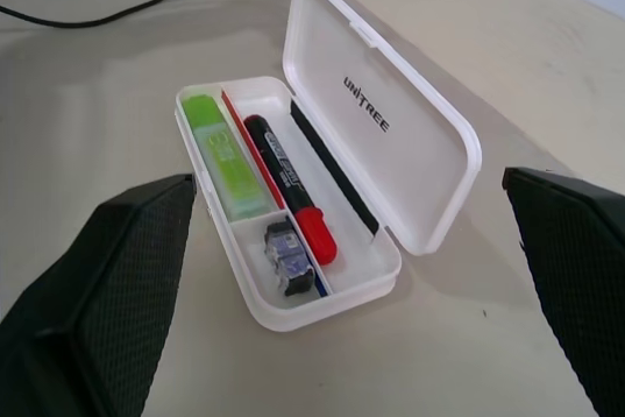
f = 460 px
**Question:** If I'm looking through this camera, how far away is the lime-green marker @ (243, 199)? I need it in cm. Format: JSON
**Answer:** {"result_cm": 27.1}

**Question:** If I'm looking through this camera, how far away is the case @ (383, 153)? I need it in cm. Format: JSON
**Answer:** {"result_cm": 26.6}

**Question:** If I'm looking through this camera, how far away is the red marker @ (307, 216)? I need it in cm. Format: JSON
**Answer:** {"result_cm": 26.3}

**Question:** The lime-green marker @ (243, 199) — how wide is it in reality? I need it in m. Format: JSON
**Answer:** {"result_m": 0.023}

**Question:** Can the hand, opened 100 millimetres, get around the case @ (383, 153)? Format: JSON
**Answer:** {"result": false}

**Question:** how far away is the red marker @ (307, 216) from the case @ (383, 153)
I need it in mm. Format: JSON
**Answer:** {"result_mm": 57}

